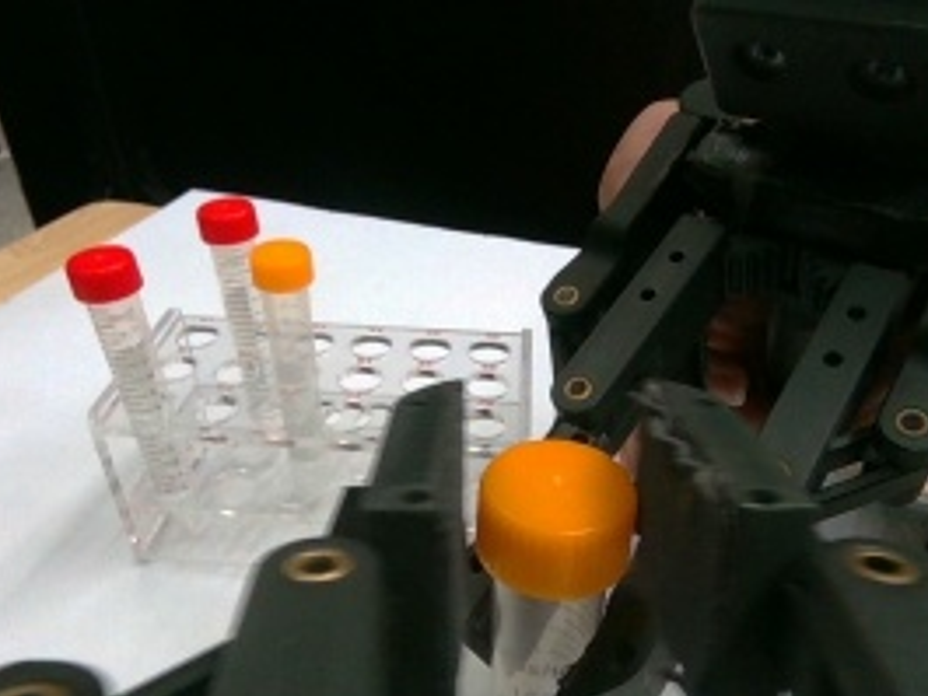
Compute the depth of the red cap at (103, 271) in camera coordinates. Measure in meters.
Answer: Close to 0.234 m.
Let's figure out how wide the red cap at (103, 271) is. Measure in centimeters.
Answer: 2.0 cm, roughly.
